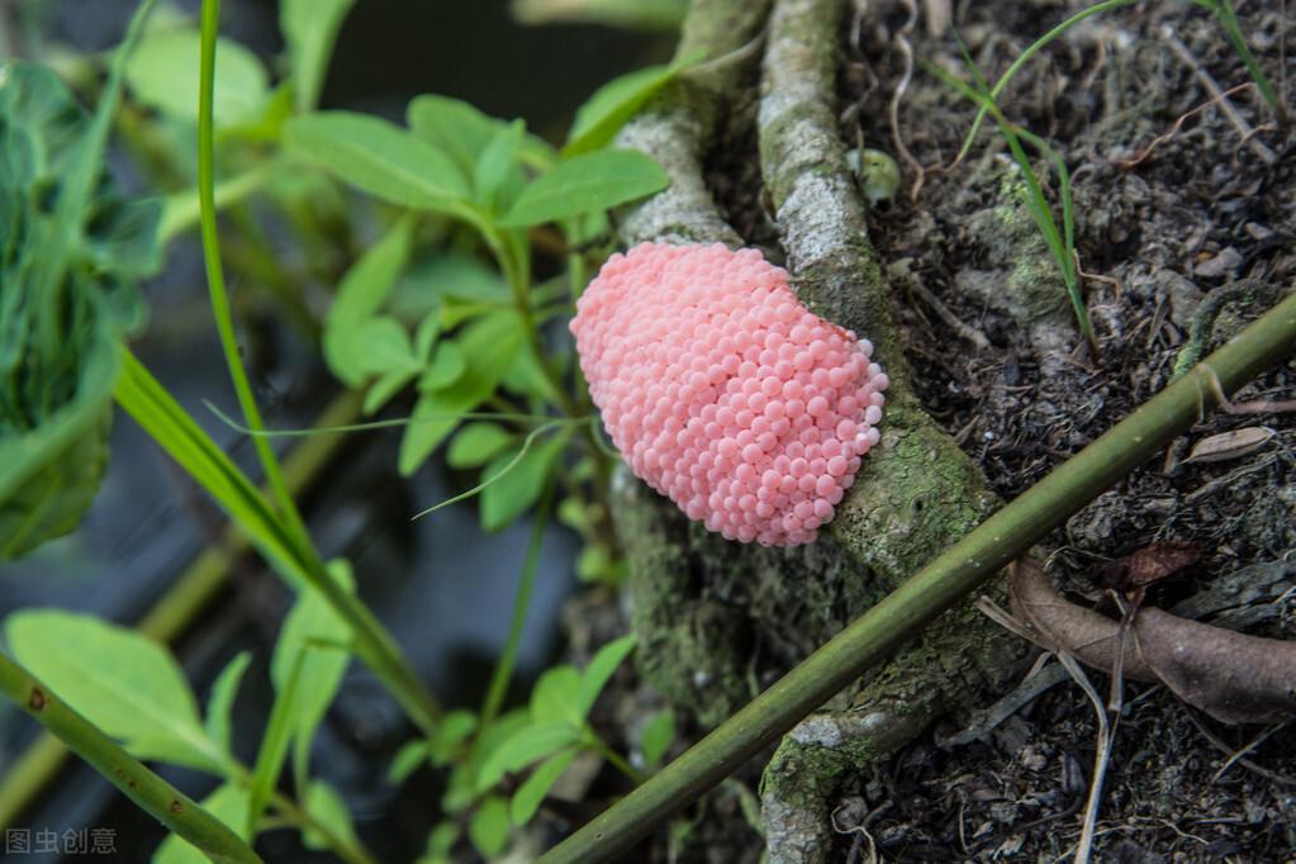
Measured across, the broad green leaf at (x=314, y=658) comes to 0.4 inches.
